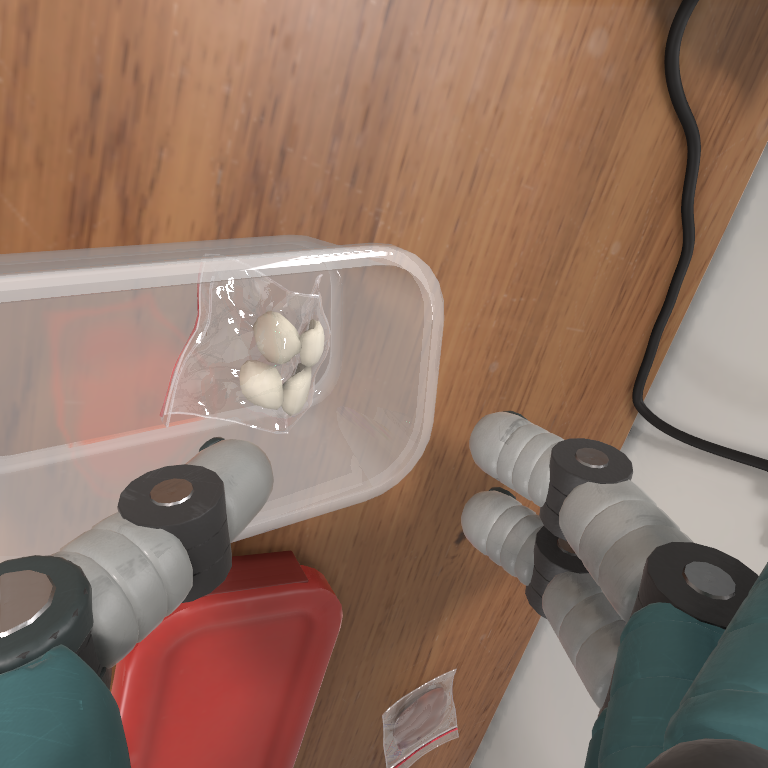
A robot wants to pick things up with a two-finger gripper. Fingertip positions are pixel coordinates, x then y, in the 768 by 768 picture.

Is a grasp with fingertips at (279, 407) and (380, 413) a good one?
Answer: No

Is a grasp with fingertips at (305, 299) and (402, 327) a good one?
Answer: No

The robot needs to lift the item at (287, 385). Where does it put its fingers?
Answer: [[211, 328], [325, 352]]

